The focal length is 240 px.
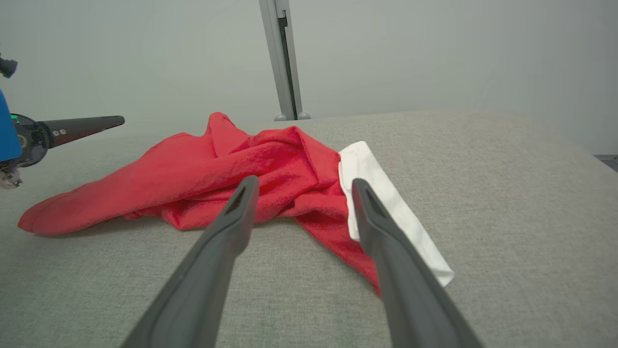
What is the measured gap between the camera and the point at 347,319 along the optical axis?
6.17 inches

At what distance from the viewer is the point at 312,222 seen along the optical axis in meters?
0.196

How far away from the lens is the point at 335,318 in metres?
0.158

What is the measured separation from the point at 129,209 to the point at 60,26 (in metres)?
0.743

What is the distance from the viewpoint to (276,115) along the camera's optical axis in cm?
69.5

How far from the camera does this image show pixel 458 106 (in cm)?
63.0

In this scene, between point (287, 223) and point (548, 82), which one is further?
point (548, 82)

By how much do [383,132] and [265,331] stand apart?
0.907ft

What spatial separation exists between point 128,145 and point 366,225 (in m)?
0.468

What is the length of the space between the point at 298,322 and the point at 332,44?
1.930 ft

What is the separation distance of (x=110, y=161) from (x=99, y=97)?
1.720ft

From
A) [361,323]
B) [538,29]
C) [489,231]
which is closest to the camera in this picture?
[361,323]

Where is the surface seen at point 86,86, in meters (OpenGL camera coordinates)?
(-0.672, 0.256, -0.684)

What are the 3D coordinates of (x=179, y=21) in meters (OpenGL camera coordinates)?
(-0.314, 0.367, -0.563)

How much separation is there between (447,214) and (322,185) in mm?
117

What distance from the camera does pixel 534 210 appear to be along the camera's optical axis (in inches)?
8.09

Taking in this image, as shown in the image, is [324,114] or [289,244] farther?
[324,114]

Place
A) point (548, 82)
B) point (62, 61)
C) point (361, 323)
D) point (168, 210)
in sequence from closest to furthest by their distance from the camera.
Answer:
point (361, 323)
point (168, 210)
point (548, 82)
point (62, 61)

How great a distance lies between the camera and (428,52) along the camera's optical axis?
1.846 ft

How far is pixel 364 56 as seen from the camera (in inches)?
22.95

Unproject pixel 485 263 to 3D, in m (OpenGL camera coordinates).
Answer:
(0.135, -0.070, -0.174)

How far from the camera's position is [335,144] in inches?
12.46
